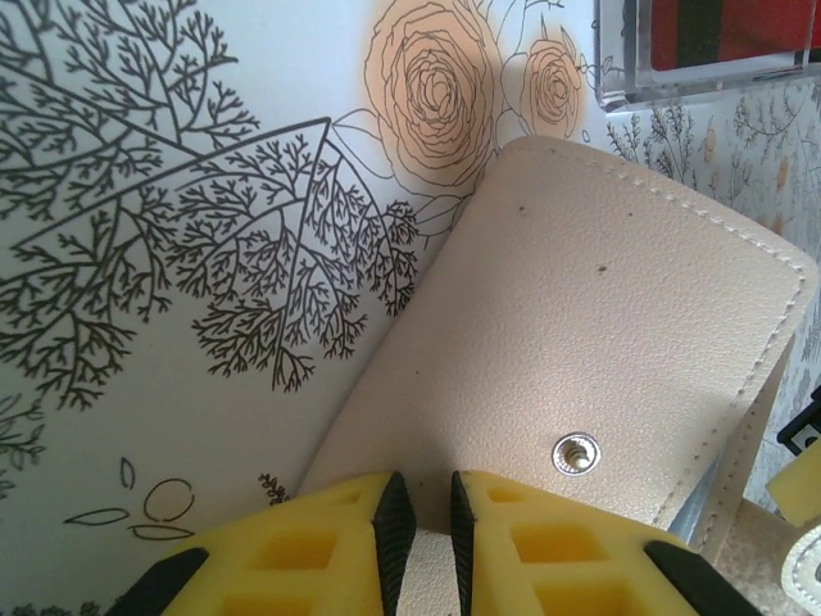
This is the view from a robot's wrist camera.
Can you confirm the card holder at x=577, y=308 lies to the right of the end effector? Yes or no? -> Yes
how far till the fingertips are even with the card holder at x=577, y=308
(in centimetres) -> 1.1 centimetres
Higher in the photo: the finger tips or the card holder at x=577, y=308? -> The card holder at x=577, y=308
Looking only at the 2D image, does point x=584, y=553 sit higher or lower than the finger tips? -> Lower
